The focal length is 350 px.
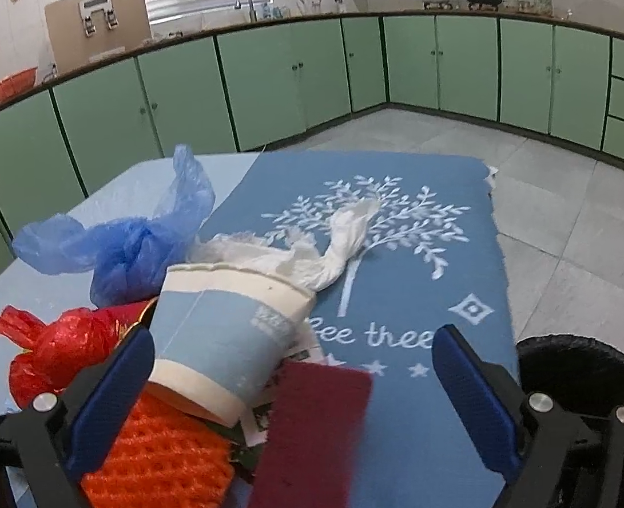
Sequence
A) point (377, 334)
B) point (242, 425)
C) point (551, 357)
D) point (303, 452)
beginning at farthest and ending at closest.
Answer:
point (551, 357)
point (377, 334)
point (242, 425)
point (303, 452)

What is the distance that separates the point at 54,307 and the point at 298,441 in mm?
290

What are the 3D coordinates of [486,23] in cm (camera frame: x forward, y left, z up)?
(158.1, -107.6, 135.5)

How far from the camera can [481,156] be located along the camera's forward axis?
1.627 meters

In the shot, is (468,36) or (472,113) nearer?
(468,36)

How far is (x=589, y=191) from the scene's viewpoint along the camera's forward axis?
1.242 m

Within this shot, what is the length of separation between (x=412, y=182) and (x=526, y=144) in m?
1.817

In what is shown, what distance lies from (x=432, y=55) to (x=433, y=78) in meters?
0.169

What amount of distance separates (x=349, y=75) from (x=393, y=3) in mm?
1092

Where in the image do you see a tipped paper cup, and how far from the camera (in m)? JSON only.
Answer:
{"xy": [225, 335], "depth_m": 0.146}

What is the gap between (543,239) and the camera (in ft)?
3.426

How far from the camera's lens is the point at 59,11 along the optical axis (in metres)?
1.054

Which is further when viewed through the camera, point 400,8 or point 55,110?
point 400,8

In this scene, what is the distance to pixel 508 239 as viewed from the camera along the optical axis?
3.534 feet

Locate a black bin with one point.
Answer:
(596,375)

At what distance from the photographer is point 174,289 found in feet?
0.568

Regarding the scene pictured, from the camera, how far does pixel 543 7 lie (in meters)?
1.313

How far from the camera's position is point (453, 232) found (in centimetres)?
30.7

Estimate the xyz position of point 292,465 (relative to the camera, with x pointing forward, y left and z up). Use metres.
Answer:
(0.137, 0.008, -0.095)
